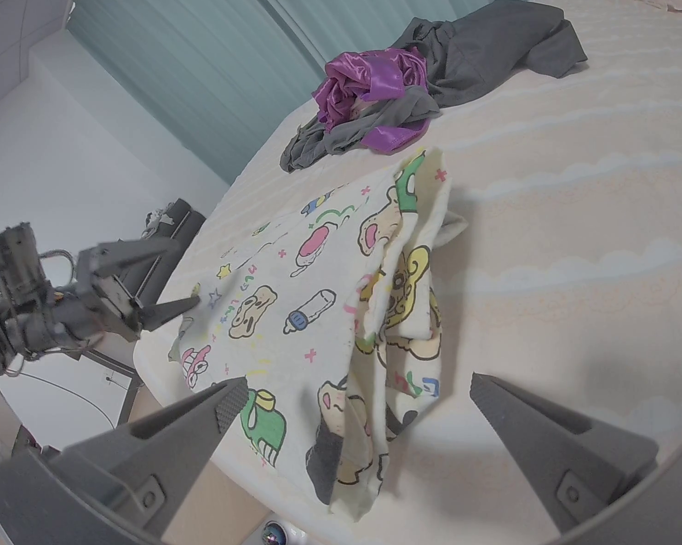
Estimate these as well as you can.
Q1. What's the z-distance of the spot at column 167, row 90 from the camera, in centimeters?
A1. 143.0 cm.

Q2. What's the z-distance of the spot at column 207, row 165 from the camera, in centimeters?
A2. 214.9 cm.

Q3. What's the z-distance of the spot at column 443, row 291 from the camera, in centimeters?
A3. 13.6 cm.

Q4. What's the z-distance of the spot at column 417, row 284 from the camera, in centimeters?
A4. 10.3 cm.

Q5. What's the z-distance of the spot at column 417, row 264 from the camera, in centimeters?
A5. 10.6 cm.

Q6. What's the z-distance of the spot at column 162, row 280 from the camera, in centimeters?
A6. 175.3 cm.

